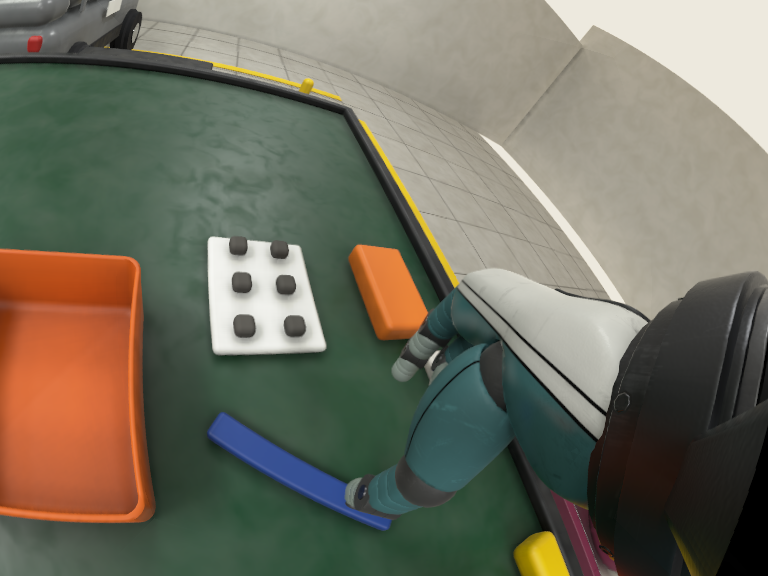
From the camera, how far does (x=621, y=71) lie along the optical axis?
4322mm

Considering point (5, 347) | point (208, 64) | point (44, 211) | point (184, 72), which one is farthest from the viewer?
point (208, 64)

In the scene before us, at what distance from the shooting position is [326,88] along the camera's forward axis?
3.424m

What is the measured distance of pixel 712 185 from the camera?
329.5 cm

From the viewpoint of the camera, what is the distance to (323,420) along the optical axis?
0.670 ft

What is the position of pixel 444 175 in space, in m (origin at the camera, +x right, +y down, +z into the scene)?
(0.623, -1.159, 3.344)

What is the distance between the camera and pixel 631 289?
4525 millimetres

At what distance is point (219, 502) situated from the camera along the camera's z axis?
14.0 cm

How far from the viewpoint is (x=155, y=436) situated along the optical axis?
143 mm

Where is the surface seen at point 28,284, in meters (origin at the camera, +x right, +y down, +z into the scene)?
(-0.206, -0.002, 0.120)

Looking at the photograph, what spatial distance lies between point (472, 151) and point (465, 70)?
67.27 inches

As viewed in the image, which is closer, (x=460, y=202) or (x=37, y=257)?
(x=37, y=257)

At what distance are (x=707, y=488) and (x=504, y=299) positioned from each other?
0.085 metres

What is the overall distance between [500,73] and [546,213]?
9.252 feet

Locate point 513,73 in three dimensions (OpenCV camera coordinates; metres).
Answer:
(2.440, -4.042, 5.219)

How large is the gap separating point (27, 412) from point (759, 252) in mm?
6173

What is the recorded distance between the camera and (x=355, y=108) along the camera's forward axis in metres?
3.393

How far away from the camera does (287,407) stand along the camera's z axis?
0.197m

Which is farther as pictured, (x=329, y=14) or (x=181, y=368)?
(x=329, y=14)

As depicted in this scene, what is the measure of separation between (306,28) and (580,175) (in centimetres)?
516.5

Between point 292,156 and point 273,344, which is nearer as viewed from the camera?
point 273,344

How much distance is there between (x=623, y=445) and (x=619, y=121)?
6807mm

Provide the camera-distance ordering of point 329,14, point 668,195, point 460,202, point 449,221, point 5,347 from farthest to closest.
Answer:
point 668,195, point 329,14, point 460,202, point 449,221, point 5,347
